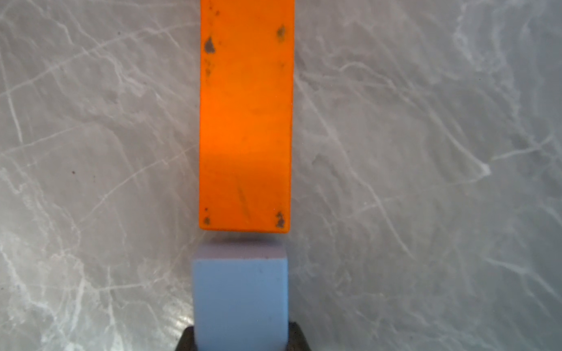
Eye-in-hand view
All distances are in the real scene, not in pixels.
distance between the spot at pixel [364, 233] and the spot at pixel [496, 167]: 0.048 m
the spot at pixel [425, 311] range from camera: 0.102 m
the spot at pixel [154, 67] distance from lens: 0.096 m
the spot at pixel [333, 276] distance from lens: 0.100 m
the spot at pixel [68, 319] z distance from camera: 0.095 m
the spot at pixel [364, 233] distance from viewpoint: 0.100 m
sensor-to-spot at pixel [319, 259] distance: 0.099 m
